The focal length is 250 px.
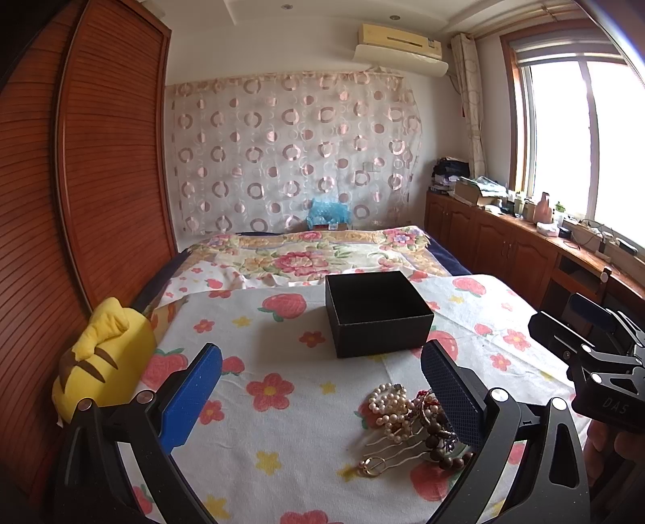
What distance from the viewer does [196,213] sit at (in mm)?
2034

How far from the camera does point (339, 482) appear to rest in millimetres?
163

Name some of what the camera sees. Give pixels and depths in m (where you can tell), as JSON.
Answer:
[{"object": "wooden wardrobe", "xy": [81, 181]}, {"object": "yellow plush toy", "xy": [99, 359]}, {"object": "floral blanket", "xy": [306, 254], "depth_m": 1.327}, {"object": "gold hairpin", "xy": [373, 466], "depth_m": 0.176}]

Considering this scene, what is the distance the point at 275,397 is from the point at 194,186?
7.226 ft

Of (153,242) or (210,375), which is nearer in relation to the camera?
(210,375)

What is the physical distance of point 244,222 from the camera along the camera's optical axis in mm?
2144

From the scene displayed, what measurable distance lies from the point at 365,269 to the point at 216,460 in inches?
40.97

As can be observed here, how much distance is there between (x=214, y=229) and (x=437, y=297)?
7.020 feet

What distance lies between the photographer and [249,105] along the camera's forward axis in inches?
66.34

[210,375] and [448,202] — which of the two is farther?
[448,202]

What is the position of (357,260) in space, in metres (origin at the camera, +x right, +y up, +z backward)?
(0.181, 0.070, -1.253)

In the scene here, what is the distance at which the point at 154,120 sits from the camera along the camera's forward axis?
862mm

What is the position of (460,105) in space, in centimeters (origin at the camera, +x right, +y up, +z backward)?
(140.9, 172.5, -180.1)

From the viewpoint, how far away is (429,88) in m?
1.73

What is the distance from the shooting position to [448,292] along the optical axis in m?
0.45

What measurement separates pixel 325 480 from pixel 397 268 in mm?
955

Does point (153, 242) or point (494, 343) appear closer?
point (494, 343)

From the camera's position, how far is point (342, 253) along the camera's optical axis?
1.32 meters
